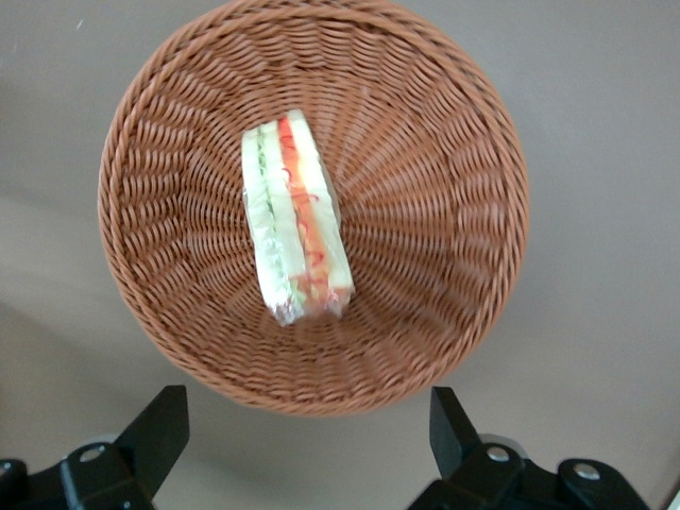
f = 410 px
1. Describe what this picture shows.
A wrapped sandwich lies in a round brown woven basket on a plain grey surface, with two dark gripper jaws at the bottom edge.
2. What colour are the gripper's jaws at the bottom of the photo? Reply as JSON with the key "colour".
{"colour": "black"}
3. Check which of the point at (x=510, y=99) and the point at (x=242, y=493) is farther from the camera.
The point at (x=242, y=493)
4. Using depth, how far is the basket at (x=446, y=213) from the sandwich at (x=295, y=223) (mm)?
136 mm
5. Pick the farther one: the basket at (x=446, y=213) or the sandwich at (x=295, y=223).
The basket
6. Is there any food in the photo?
Yes, there is some food in the photo.
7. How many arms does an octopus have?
Eight arms
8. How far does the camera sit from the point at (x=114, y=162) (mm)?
275 mm
